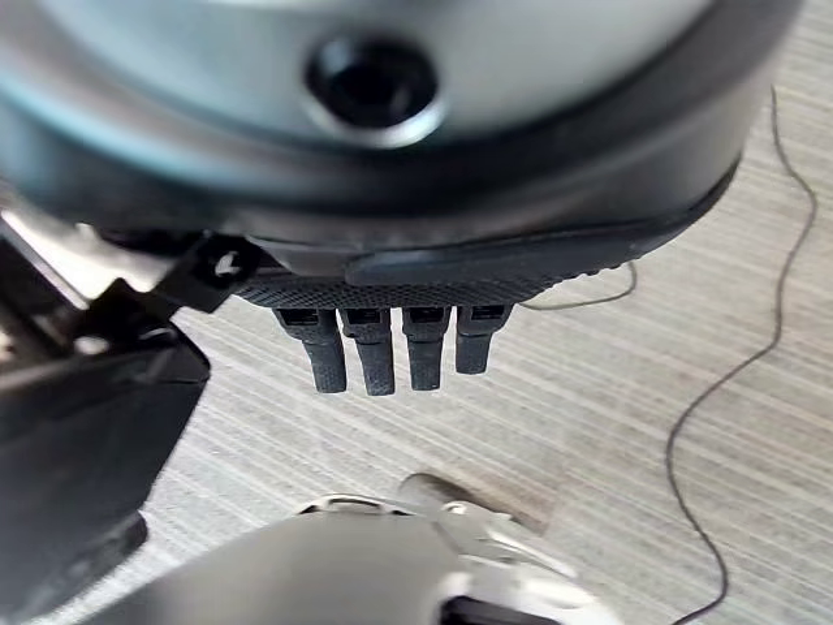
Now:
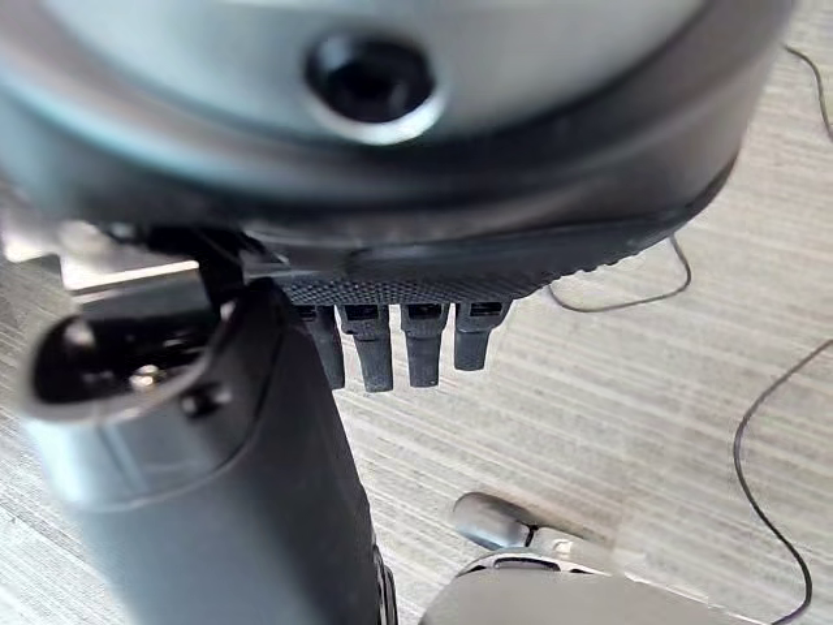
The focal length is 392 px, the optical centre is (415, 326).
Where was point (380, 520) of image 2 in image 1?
[329, 495]
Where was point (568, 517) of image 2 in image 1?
[506, 501]
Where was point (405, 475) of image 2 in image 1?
[357, 456]
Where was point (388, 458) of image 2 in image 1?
[342, 439]
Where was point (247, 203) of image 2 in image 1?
on the gripper
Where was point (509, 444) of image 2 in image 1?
[457, 431]
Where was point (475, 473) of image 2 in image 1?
[423, 456]
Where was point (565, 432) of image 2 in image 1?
[510, 422]
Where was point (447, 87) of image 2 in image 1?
moved
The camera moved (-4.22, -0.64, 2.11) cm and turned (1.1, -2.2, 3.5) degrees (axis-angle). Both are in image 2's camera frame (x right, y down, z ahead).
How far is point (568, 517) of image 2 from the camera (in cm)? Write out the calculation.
In image 1: (506, 501)
Lens distortion: small
With the camera's turn undone = (506, 501) rotated by (-1.1, 2.2, -3.5) degrees = (534, 505)
Disparity in x = 534 - 568 = -34 px
Pixels from centre = 534 - 415 = 119 px
Depth = (focal length * move right - pixels from centre * move ahead) / disparity = (392 * (-4.22) - 119 * 2.11) / (-34) = (-1654.24 - 251.09) / (-34) = -1905.33 / (-34) = 56.0 cm
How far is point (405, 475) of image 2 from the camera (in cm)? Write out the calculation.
In image 1: (357, 456)
Lens distortion: small
With the camera's turn undone = (357, 456) rotated by (-1.1, 2.2, -3.5) degrees = (380, 467)
Disparity in x = 380 - 405 = -25 px
Pixels from centre = 380 - 415 = -35 px
Depth = (focal length * move right - pixels from centre * move ahead) / disparity = (392 * (-4.22) - (-35) * 2.11) / (-25) = (-1654.24 - (-73.85)) / (-25) = -1580.39 / (-25) = 63.2 cm
